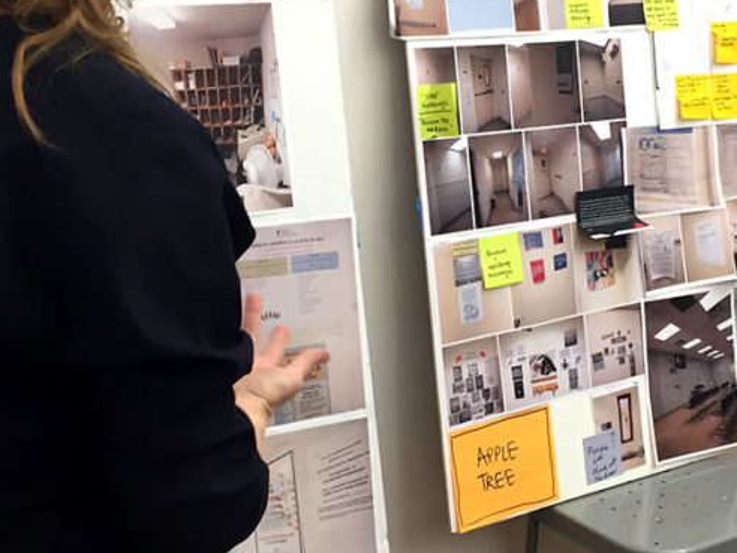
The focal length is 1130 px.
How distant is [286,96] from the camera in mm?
1556

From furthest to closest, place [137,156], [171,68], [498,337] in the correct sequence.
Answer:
1. [498,337]
2. [171,68]
3. [137,156]

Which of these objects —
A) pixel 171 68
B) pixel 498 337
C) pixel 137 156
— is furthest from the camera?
pixel 498 337

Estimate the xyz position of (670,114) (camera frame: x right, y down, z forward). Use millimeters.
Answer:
(518, -278, 1912)

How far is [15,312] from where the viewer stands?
0.75 metres

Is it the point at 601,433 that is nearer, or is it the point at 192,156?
the point at 192,156

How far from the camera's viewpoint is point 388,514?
1861 millimetres

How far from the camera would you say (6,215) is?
74 cm

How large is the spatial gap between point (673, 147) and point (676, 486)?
1.92 feet

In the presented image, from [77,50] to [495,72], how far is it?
104 centimetres

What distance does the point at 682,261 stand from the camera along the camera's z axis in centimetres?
194

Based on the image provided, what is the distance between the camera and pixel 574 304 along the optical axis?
1.83m

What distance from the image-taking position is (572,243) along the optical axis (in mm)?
1819

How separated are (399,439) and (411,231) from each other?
341 mm

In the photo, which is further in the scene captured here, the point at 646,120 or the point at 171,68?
the point at 646,120

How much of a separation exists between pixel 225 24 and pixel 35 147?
2.67 ft

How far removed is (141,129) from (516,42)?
1071 millimetres

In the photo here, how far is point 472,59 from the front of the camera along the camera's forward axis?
66.8 inches

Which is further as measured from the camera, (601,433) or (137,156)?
(601,433)

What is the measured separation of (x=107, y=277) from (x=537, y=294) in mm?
1133

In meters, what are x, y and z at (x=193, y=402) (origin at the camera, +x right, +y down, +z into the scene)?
(-0.12, 0.09, 0.79)

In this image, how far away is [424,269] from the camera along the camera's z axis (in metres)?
1.83

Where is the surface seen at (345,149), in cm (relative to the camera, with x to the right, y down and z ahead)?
(-3, -18, 161)
